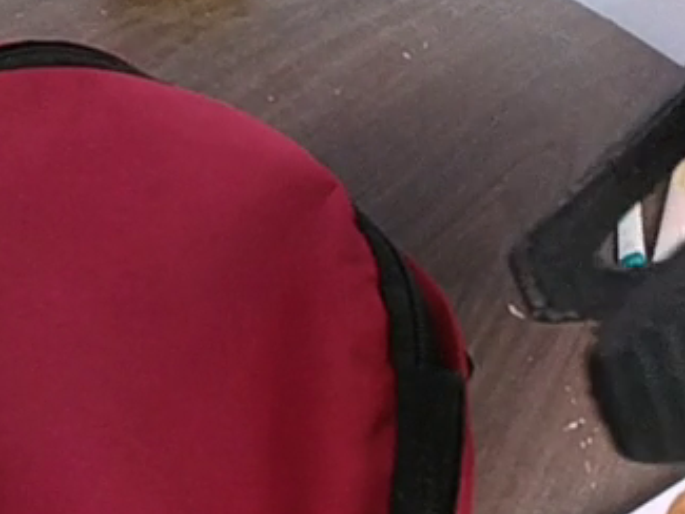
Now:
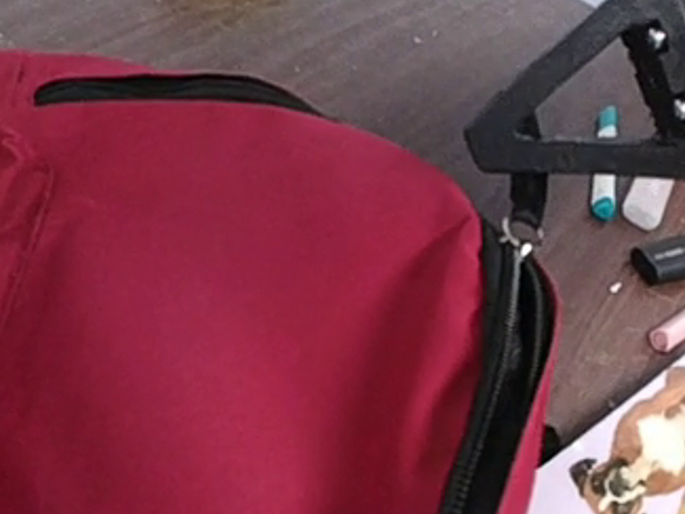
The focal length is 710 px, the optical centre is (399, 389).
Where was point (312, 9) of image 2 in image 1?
[284, 20]
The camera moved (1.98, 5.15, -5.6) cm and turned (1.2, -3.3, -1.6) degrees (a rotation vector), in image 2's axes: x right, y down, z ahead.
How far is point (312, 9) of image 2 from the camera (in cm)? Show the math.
Match in image 1: (284, 20)
Lens distortion: too large to triangulate
Depth by eye ≈ 44.1 cm
